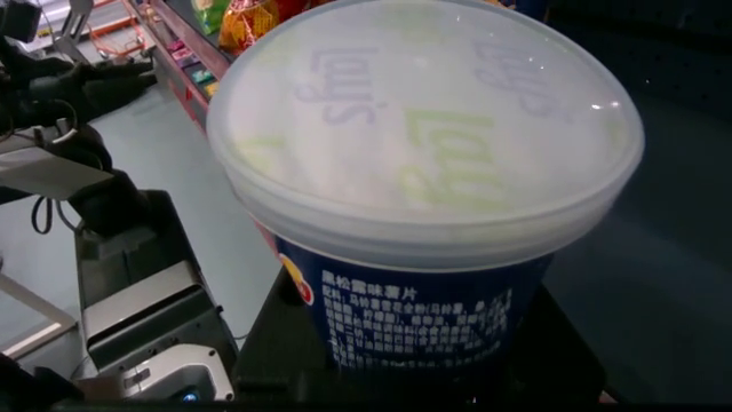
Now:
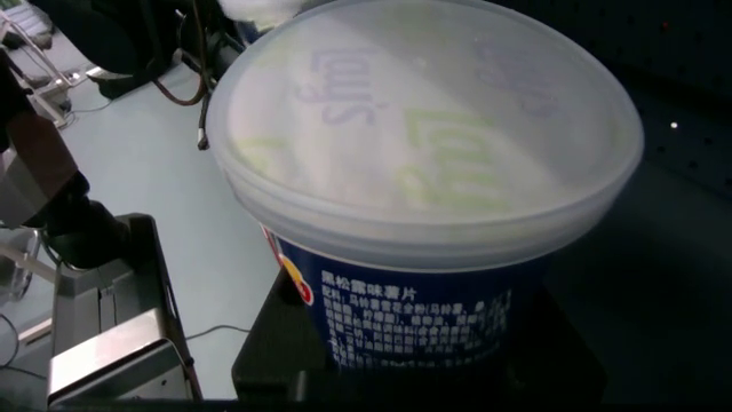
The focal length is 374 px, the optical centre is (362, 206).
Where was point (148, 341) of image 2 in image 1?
[182, 287]
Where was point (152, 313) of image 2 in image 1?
[182, 264]
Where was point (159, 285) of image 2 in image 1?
[184, 246]
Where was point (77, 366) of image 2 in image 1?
[111, 314]
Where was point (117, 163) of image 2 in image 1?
hidden
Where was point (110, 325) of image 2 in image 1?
[140, 278]
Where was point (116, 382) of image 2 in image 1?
[153, 325]
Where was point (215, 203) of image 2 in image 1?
[195, 218]
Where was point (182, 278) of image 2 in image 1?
hidden
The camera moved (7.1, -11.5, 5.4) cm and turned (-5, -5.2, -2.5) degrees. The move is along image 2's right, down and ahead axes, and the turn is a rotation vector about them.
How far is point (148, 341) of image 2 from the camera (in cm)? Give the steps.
In image 1: (182, 287)
Lens distortion: small
Without the rotation = (182, 287) rotated by (5, 5.2, 2.5) degrees = (222, 244)
Parallax in y = 244 − 341 = -97 px
Pixels from centre = 244 − 206 = 38 px
Depth = (focal length × move down − pixels from centre × move ahead) ÷ parallax = (374 × (-11.5) − 38 × 5.4) ÷ (-97) = (-4301 − 205.2) ÷ (-97) = -4506.2 ÷ (-97) = 46.5 cm
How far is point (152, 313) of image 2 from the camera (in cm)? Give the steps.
In image 1: (182, 264)
Lens distortion: small
Without the rotation = (182, 264) rotated by (5, 5.2, 2.5) degrees = (222, 223)
Parallax in y = 223 − 313 = -90 px
Pixels from centre = 223 − 206 = 17 px
Depth = (focal length × move down − pixels from centre × move ahead) ÷ parallax = (374 × (-11.5) − 17 × 5.4) ÷ (-90) = (-4301 − 91.8) ÷ (-90) = -4392.8 ÷ (-90) = 48.8 cm
